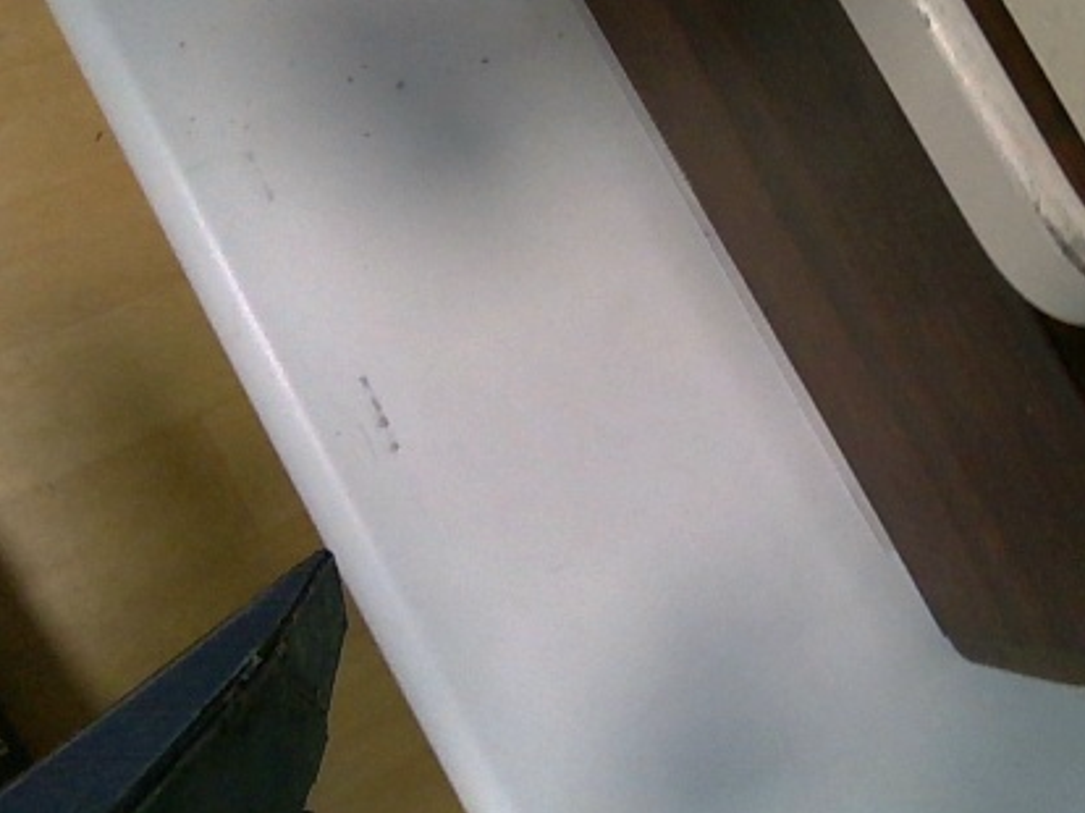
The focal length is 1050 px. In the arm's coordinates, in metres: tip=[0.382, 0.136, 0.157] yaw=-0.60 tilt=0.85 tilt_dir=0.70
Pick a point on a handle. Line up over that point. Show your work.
Handle: at (1062, 48)
Where the gripper would land: (486, 617)
Offset right in the image ≈ 0.054 m
Offset up in the image ≈ 0.077 m
Image right, in the arm's axes = (cos(yaw), sin(yaw)) = (cos(-0.60), sin(-0.60)) = (0.825, -0.565)
Image up, in the arm's axes = (-sin(yaw), cos(yaw)) = (0.565, 0.825)
Move = offset right * image right + offset up * image up = 0.054 * (0.825, -0.565) + 0.077 * (0.565, 0.825) = (0.088, 0.033) m
New position = tip + move = (0.382, 0.136) + (0.088, 0.033) = (0.470, 0.169) m
Distance to move = sqrt(0.088^2 + 0.033^2) = 0.094 m
Lined up already (within 0.02 m)? 0.094 >= 0.02, so no
